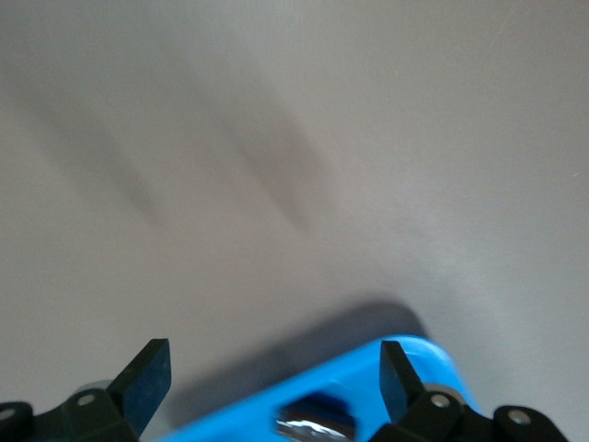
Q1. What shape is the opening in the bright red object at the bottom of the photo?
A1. The object is blue, not red, and its opening is roughly rectangular with rounded corners.

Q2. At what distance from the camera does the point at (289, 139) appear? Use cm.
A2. 22.4 centimetres

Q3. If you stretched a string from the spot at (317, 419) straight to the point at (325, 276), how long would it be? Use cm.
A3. 10.9 centimetres

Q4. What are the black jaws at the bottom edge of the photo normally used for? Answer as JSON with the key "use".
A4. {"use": "gripping objects"}

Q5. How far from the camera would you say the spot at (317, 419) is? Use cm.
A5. 26.3 centimetres

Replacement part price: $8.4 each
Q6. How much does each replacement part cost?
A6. $8.4 each

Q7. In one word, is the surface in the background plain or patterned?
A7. Plain

